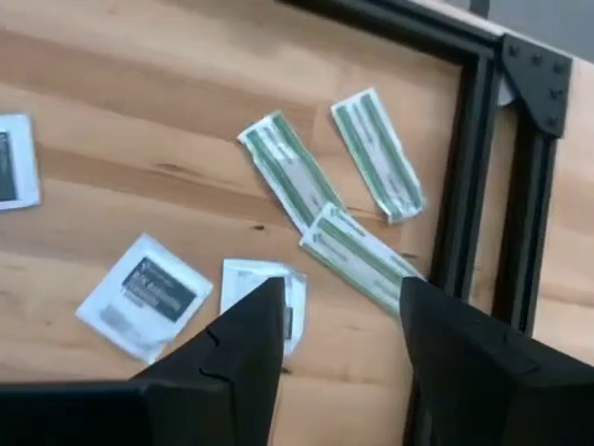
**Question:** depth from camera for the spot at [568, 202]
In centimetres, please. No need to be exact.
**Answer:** 32 centimetres.

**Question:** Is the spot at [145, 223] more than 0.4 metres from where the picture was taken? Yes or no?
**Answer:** No.

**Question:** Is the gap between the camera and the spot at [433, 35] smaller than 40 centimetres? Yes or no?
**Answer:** Yes.

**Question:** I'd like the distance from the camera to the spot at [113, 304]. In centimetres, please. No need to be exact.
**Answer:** 23 centimetres.

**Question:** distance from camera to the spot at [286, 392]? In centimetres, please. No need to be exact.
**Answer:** 26 centimetres.

